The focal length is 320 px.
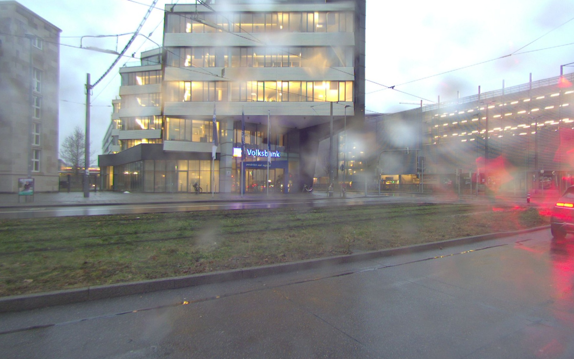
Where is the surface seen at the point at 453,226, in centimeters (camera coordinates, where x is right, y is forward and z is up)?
(503, 972, -137)

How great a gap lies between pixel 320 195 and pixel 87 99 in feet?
64.0

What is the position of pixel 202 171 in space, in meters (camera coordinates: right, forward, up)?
(-10.10, 38.06, 0.94)

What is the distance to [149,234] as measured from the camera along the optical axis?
7930 millimetres

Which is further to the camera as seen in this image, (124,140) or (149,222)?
(124,140)

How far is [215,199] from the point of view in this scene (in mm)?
20917

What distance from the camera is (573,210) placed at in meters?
8.71

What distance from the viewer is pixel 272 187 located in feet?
134

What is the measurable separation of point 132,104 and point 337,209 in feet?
164

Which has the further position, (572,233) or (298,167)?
(298,167)

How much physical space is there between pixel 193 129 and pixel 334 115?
16.0 metres

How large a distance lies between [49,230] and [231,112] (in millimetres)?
27906

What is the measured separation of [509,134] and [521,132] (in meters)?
2.33

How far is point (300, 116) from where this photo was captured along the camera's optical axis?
36.1 m

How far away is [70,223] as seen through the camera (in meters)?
9.68

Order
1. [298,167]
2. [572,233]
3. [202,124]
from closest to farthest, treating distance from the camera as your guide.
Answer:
1. [572,233]
2. [202,124]
3. [298,167]

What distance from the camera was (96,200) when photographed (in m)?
17.4

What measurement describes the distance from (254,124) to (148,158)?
13.4 metres

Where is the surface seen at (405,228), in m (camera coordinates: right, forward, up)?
(3.44, 9.39, -1.37)

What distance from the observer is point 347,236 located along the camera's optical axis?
305 inches

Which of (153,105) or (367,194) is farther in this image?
(153,105)

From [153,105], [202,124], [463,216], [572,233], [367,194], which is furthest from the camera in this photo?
[153,105]

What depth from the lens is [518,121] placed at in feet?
252
